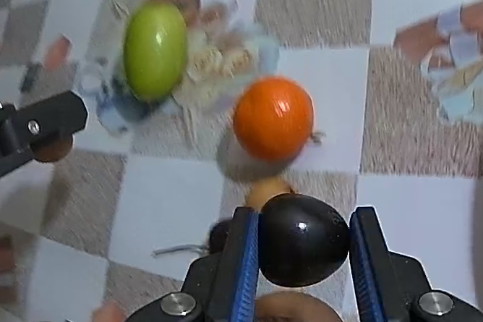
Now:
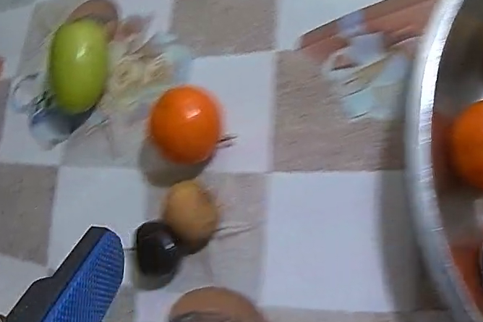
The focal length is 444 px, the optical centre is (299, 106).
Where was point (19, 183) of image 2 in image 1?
[82, 170]
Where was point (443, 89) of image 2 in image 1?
out of view
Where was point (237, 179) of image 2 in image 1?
[324, 178]
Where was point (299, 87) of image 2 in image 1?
[394, 85]
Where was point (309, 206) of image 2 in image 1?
[400, 211]
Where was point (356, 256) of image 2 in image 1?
[446, 266]
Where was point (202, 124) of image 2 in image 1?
[293, 119]
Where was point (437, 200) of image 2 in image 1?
out of view
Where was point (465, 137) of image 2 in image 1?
out of view
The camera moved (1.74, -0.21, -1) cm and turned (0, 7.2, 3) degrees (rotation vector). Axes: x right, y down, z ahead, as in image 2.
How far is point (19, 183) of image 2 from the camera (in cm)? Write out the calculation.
Same point in image 1: (82, 170)
Lens distortion: too large to triangulate
Depth by eye ~ 24.2 cm
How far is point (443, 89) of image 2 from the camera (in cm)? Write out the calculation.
Same point in image 1: out of view, so can't triangulate
Depth by eye ~ 17.2 cm
